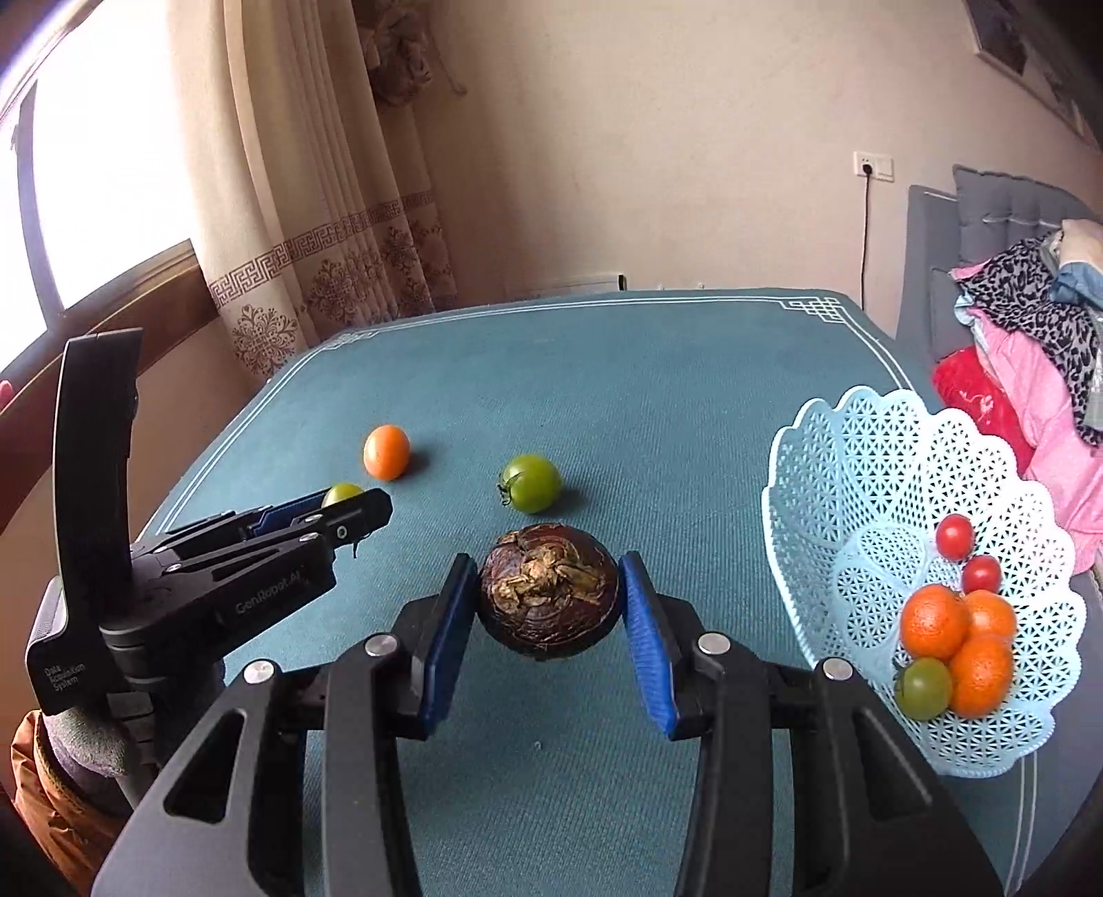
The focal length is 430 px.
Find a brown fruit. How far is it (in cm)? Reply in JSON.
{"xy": [549, 599], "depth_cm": 10.0}
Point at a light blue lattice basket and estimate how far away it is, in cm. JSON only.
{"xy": [867, 475], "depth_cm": 19.7}
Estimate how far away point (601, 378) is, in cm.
36.3
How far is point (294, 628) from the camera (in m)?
0.216
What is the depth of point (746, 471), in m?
0.251
